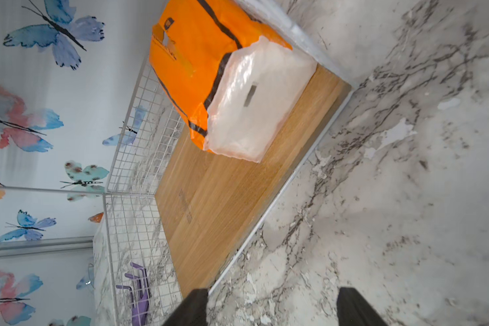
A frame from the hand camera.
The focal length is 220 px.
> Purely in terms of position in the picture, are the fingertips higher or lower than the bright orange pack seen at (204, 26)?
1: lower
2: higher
1: lower
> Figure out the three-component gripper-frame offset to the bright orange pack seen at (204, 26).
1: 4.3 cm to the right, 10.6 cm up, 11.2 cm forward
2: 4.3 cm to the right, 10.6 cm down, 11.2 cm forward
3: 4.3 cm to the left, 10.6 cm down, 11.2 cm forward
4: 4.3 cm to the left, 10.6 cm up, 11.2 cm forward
4: 4.3 cm to the left, 10.6 cm up, 11.2 cm forward
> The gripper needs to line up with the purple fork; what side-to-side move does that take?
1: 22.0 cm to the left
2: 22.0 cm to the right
1: 22.0 cm to the left
